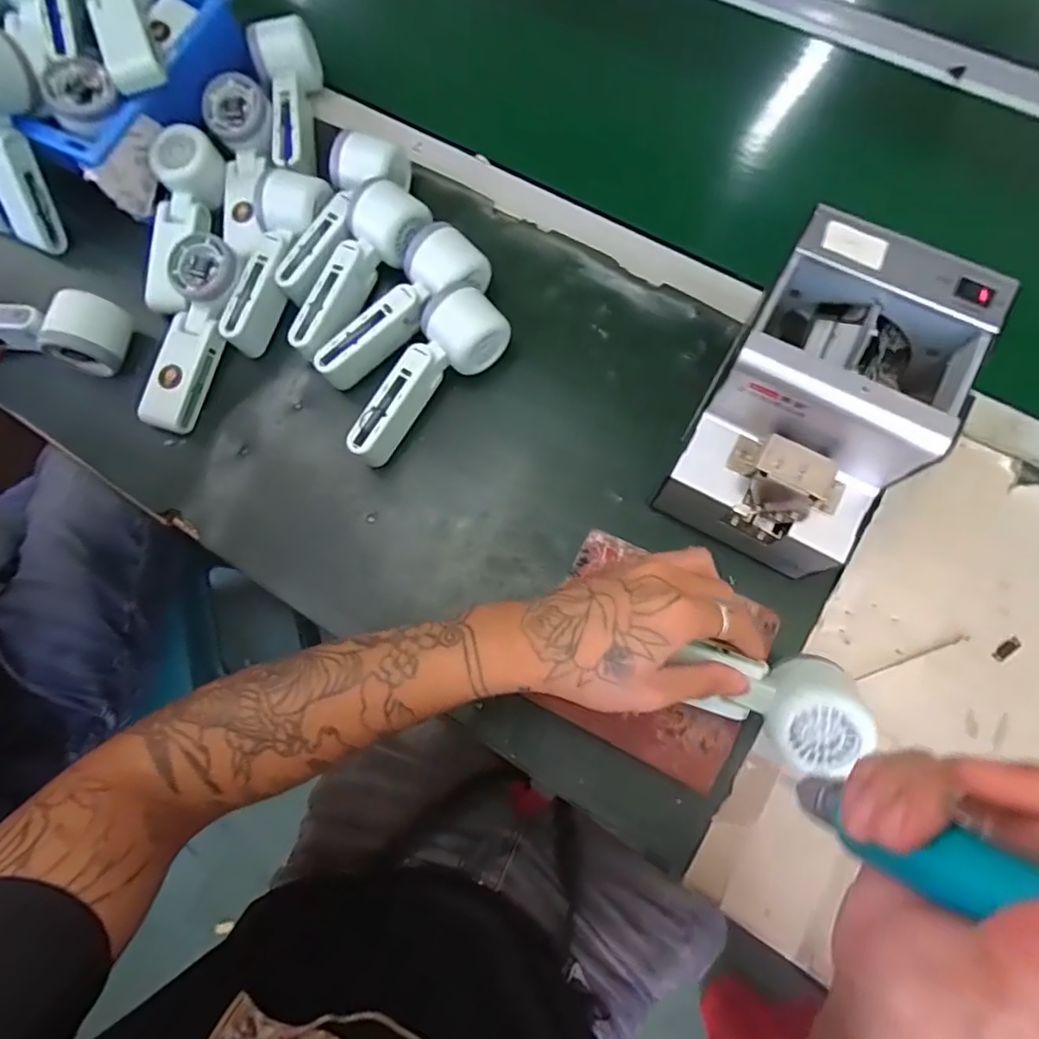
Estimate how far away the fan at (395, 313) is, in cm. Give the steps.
Edges: (470, 242), (334, 387)
Actual size ≈ 16.9 cm
Size in pixels = √((470 − 334)² + (387 − 242)²) = 199 px
Focal length ≈ 560 px
Distance from the camera = focal length × actual size ÷ size in pixels = 560 × 16.9 ÷ 199 = 47.6 cm
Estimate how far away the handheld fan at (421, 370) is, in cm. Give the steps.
Edges: (349, 451), (494, 306)
Actual size ≈ 16.8 cm
Size in pixels = √((494 − 349)² + (451 − 306)²) = 205 px
Distance from the camera = focal length × actual size ÷ size in pixels = 560 × 16.8 ÷ 205 = 45.9 cm
